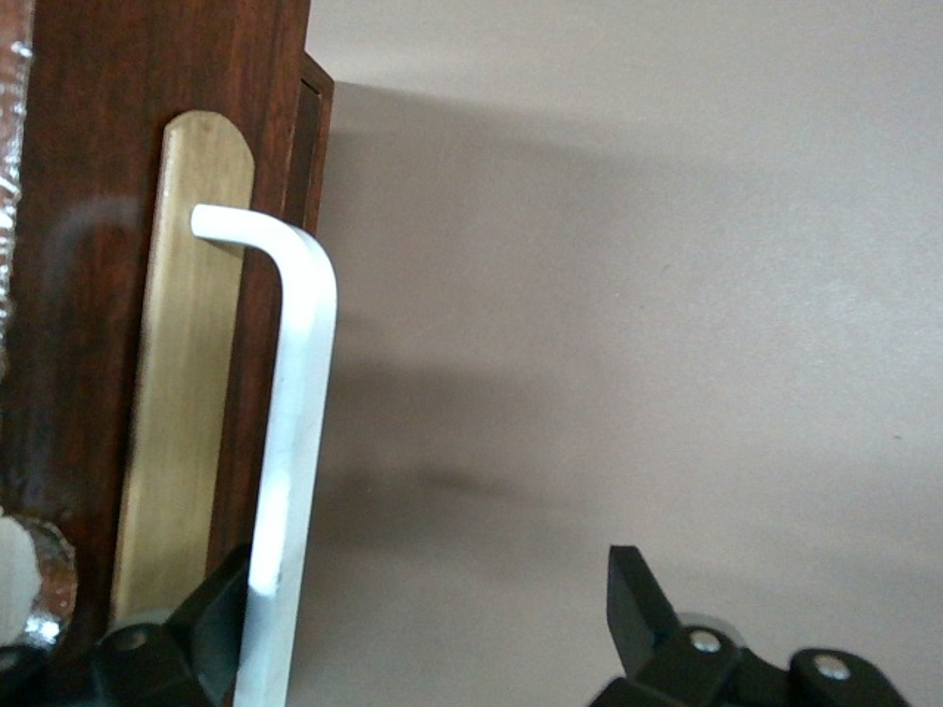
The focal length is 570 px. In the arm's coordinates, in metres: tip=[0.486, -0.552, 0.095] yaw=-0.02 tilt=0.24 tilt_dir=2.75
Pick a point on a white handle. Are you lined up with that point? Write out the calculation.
White handle: pixel (288, 444)
Spot straight below the gripper: (504, 491)
Gap right in the image ≈ -0.021 m
Gap up in the image ≈ 0.045 m
Image right, in the arm's axes = (cos(yaw), sin(yaw)) = (cos(-0.02), sin(-0.02)) = (1.000, -0.020)
Image up, in the arm's axes = (-sin(yaw), cos(yaw)) = (0.020, 1.000)
Move = gap right × image right + gap up × image up = -0.021 × (1.000, -0.020) + 0.045 × (0.020, 1.000) = (-0.020, 0.045) m
Target = tip + move = (0.486, -0.552) + (-0.020, 0.045) = (0.466, -0.507) m
Length of the move = √((-0.020)² + 0.045²) = 0.049 m
Lined up (within 0.02 m)? 0.049 ≥ 0.02, so no
